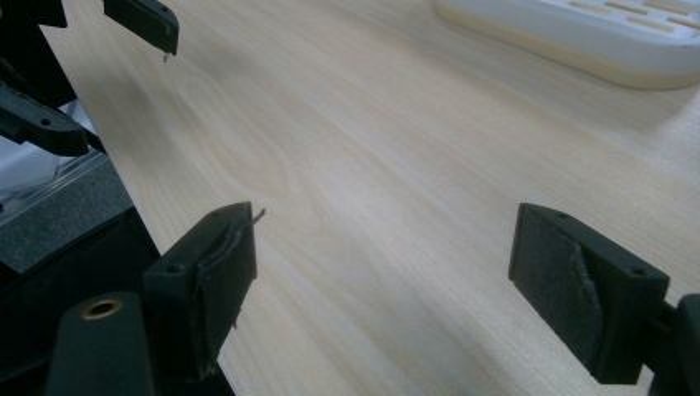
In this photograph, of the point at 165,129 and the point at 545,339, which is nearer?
the point at 545,339

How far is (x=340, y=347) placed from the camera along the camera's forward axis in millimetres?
135

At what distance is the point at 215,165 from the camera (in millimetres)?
197

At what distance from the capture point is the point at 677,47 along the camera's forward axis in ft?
0.524

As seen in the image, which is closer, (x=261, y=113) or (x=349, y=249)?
(x=349, y=249)

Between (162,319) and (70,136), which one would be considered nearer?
(162,319)

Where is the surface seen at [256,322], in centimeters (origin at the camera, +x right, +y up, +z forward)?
(-3.7, -5.1, 14.5)

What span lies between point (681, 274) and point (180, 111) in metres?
0.262

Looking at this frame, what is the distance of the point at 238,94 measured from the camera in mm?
228

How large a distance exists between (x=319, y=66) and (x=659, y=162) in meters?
0.185

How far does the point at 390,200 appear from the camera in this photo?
167 mm

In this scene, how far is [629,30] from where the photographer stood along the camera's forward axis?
0.555 ft

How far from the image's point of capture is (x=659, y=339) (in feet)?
0.202

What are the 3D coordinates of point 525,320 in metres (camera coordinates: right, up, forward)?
(0.064, -0.045, 0.130)

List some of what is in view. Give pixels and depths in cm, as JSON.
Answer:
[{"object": "tray", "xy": [595, 32], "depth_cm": 17.6}]

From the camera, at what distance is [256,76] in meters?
0.235

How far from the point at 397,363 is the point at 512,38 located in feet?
0.628

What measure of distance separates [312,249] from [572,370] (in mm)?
105
